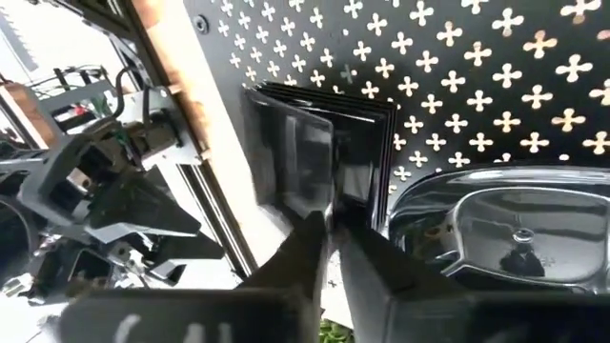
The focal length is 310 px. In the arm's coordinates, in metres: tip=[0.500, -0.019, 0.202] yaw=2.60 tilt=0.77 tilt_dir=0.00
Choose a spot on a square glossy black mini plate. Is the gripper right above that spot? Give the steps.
Square glossy black mini plate: at (305, 143)
Going straight down, the gripper lands at: (374, 187)
Offset right in the picture ≈ -0.030 m
Offset up in the picture ≈ 0.012 m
Picture right, in the arm's axes = (cos(yaw), sin(yaw)) = (cos(2.60), sin(2.60)) = (-0.857, 0.516)
Picture up, in the arm's axes = (-sin(yaw), cos(yaw)) = (-0.516, -0.857)
Move = offset right × picture right + offset up × picture up = -0.030 × (-0.857, 0.516) + 0.012 × (-0.516, -0.857) = (0.020, -0.026) m
Target = tip + move = (0.500, -0.019) + (0.020, -0.026) = (0.520, -0.045) m
Distance to move = √(0.020² + (-0.026)²) = 0.033 m
Lined up (within 0.02 m)? 0.033 ≥ 0.02, so no
